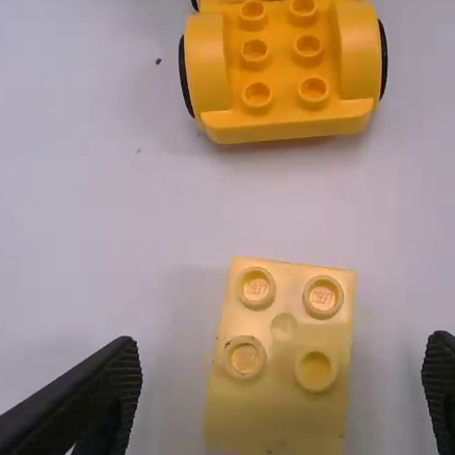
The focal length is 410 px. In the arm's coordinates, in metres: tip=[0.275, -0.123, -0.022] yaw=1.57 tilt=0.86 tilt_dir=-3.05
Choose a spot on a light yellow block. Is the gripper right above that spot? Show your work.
Light yellow block: pixel (283, 356)
Where the gripper would land: (283, 356)
Error right in the picture ~ 0.001 m
Error up in the picture ~ 0.000 m
Picture right, in the arm's axes = (cos(yaw), sin(yaw)) = (cos(1.57), sin(1.57)) = (0.001, 1.000)
Picture up, in the arm's axes = (-sin(yaw), cos(yaw)) = (-1.000, 0.001)
Move = error right * picture right + error up * picture up = 0.001 * (0.001, 1.000) + 0.000 * (-1.000, 0.001) = (0.000, 0.001) m
Goal = tip + move = (0.275, -0.123) + (0.000, 0.001) = (0.275, -0.122) m
Length of the move = sqrt(0.000**2 + 0.001**2) = 0.001 m
Lined up (within 0.02 m)? 0.001 < 0.02, so yes
